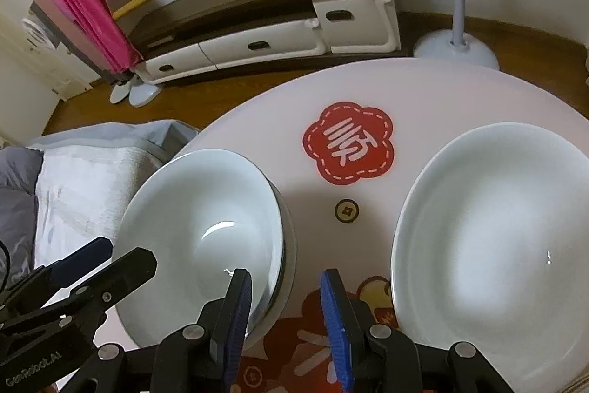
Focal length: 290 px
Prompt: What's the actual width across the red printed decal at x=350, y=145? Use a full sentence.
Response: The real width of the red printed decal at x=350, y=145 is roughly 6.8 cm.

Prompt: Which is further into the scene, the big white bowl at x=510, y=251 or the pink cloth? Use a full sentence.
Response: Looking at the big white bowl at x=510, y=251 and the pink cloth, the one further back is the pink cloth.

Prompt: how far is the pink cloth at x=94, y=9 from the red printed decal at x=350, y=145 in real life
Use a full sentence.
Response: In the real scene, the red printed decal at x=350, y=145 and the pink cloth at x=94, y=9 are separated by 161.0 cm, point to point.

